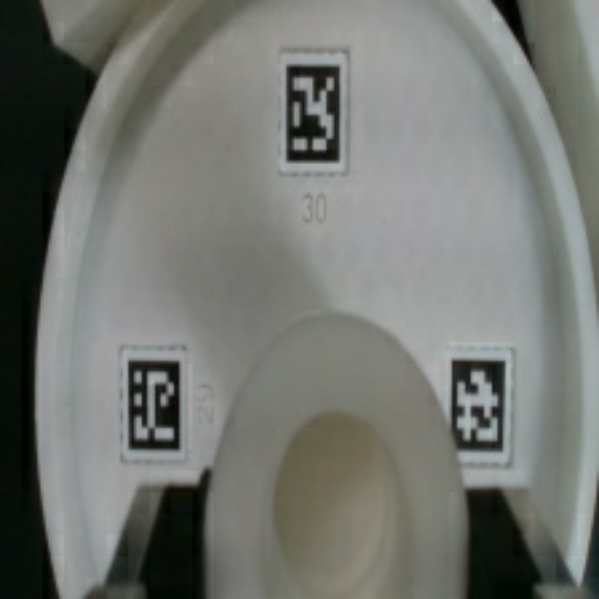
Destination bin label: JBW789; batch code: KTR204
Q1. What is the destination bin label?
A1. The destination bin label is JBW789.

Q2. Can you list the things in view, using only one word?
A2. Markers

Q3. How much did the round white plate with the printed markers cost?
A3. I can't tell the price from the photo.

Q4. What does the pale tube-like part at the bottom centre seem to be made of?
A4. It seems to be made of smooth, off-white plastic.

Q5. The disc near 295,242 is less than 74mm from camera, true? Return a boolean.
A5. false

